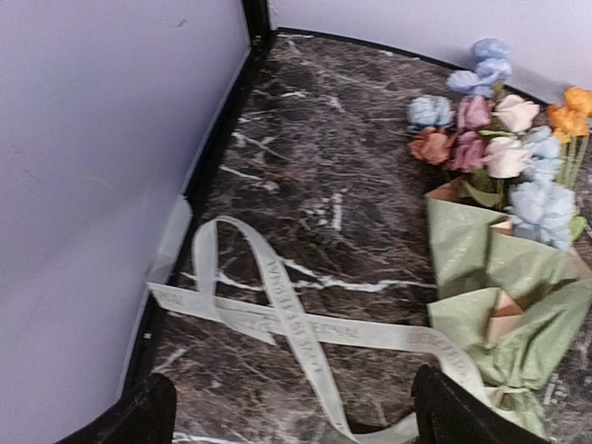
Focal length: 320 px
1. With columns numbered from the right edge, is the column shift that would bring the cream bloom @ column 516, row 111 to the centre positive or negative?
positive
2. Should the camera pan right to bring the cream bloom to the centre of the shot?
yes
